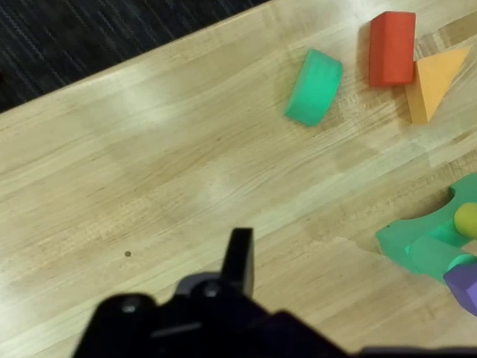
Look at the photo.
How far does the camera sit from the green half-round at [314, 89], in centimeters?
46.5 centimeters.

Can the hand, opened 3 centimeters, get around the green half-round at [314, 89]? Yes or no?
No.

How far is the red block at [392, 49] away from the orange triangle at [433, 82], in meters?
0.062 meters.

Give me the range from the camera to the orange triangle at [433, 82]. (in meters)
0.498 meters.

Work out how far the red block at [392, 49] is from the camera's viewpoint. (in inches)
18.8 inches.

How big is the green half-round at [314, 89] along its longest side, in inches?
3.0 inches.

